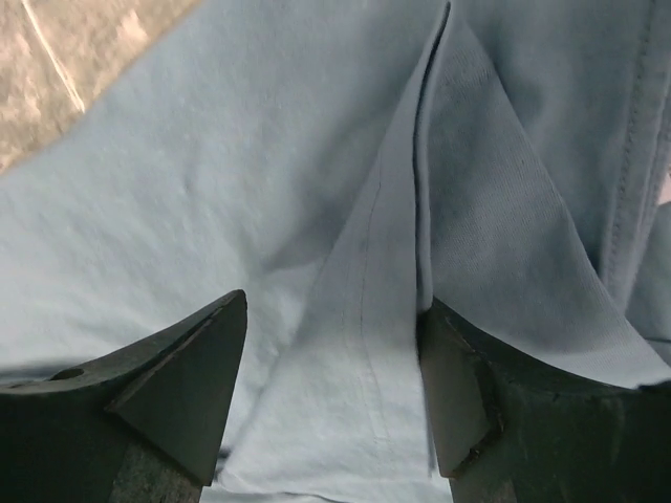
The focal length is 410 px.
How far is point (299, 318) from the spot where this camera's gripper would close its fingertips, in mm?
24

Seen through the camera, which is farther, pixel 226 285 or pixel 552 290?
pixel 226 285

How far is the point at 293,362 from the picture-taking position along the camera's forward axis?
0.175m

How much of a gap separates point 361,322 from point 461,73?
0.087m

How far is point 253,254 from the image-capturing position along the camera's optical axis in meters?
0.163

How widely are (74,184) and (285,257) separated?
9.2 centimetres

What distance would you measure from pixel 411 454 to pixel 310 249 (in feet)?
0.323

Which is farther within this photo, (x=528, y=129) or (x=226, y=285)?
(x=226, y=285)

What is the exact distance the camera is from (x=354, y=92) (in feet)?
0.405

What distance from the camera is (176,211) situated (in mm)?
160

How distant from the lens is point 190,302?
18.4 cm

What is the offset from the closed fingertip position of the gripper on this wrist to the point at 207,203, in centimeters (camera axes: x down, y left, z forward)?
(-3.6, 4.6, 0.6)

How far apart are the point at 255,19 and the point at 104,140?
0.250 feet

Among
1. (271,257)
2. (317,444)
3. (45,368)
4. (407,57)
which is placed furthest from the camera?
(45,368)

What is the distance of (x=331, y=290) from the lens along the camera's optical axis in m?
0.152

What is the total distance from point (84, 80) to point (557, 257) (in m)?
0.169

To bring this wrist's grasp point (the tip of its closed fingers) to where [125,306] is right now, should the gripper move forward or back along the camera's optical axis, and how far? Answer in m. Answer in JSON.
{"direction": "forward", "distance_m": 0.047}

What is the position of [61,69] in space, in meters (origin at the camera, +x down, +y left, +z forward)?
(-0.063, 0.098, 0.141)

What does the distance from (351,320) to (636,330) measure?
97 millimetres

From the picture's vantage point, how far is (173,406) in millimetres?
86

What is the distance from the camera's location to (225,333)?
0.122 meters

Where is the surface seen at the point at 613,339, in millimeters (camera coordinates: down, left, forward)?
(29, -87, 132)

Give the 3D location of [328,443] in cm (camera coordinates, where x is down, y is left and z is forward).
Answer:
(8.7, 0.7, 18.3)

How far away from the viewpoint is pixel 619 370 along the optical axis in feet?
0.446

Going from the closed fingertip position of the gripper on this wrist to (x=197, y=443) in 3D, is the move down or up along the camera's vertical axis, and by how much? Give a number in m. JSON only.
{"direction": "down", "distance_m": 0.029}

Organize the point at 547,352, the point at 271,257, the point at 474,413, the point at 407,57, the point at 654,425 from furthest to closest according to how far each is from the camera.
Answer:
the point at 271,257
the point at 547,352
the point at 407,57
the point at 474,413
the point at 654,425

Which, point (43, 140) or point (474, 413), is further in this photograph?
point (43, 140)
